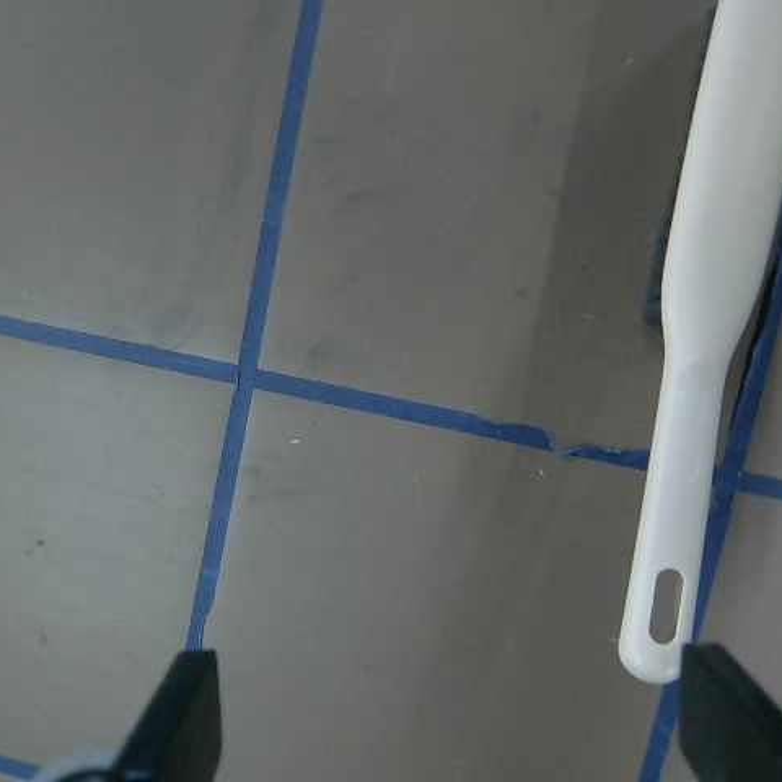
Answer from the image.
[INFO] the brush handle @ (x=764, y=39) separation from fingertips: 0.265 m
